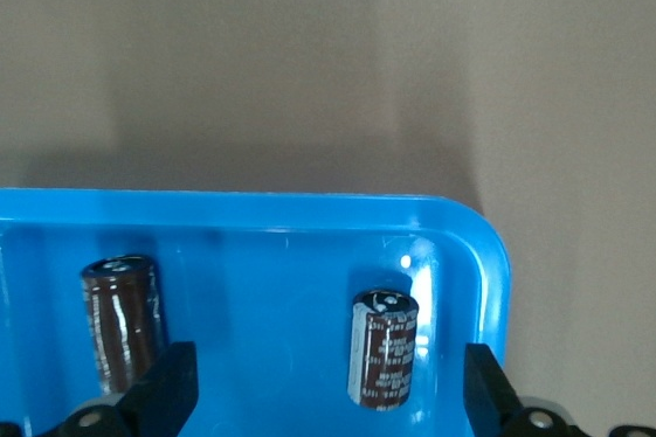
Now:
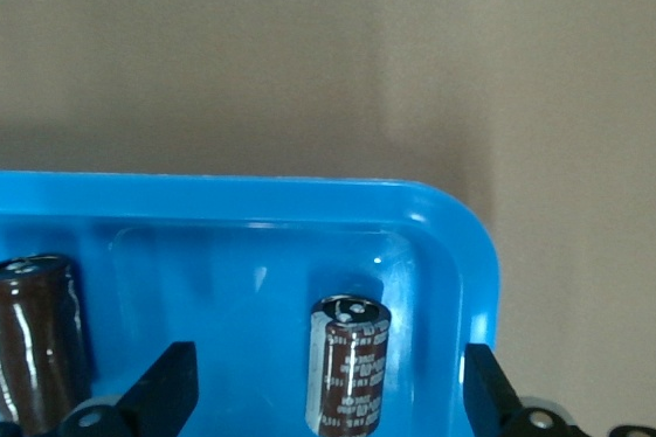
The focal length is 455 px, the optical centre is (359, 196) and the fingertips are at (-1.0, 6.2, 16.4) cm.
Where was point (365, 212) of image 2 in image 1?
[395, 221]
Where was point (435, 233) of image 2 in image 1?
[455, 239]
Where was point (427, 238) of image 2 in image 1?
[448, 243]
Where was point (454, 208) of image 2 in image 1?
[472, 218]
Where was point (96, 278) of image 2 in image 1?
[171, 276]
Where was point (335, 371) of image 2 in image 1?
[374, 351]
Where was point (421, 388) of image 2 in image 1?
[444, 369]
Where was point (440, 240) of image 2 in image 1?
[459, 245]
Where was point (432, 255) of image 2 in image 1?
[453, 256]
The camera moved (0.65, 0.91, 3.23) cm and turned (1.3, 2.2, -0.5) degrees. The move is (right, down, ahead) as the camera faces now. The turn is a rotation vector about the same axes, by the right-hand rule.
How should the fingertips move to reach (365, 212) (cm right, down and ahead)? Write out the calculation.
In image 1: (395, 221)
Lens distortion: small
Corrected for the turn = (395, 221) rotated by (-1.3, -2.2, 0.5) degrees = (377, 232)
Parallax in y = 232 - 212 = 20 px
Pixels from centre = 232 - 196 = 36 px
Depth = (focal length × move down - pixels from centre × move ahead) / parallax = (455 × 0.91 - 36 × 3.23) / 20 = (414.05 - 116.28) / 20 = 297.77 / 20 = 14.9 cm
Right of the camera = (x - centre x) × depth / focal length = (365 - 359) × 14.9 / 455 = 0.2 cm
Down from the camera = (y - centre y) × depth / focal length = (212 - 196) × 14.9 / 455 = 0.5 cm
Offset = (right, down, depth) - fingertips = (0.2, 0.5, 14.9) - (-1.0, 6.2, 16.4) = (1.2, -5.7, -1.5) cm
If I closed now, would that point be between the fingertips? no
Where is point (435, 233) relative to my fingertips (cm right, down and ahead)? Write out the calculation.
In image 1: (455, 239)
Lens distortion: small
Corrected for the turn = (455, 239) rotated by (-1.3, -2.2, 0.5) degrees = (437, 250)
Parallax in y = 250 - 233 = 17 px
Pixels from centre = 250 - 196 = 54 px
Depth = (focal length × move down - pixels from centre × move ahead) / parallax = (455 × 0.91 - 54 × 3.23) / 17 = (414.05 - 174.42) / 17 = 239.63 / 17 = 14.1 cm
Right of the camera = (x - centre x) × depth / focal length = (435 - 359) × 14.1 / 455 = 2.4 cm
Down from the camera = (y - centre y) × depth / focal length = (233 - 196) × 14.1 / 455 = 1.1 cm
Offset = (right, down, depth) - fingertips = (2.4, 1.1, 14.1) - (-1.0, 6.2, 16.4) = (3.4, -5.1, -2.3) cm
If I closed now, would that point be between the fingertips? no
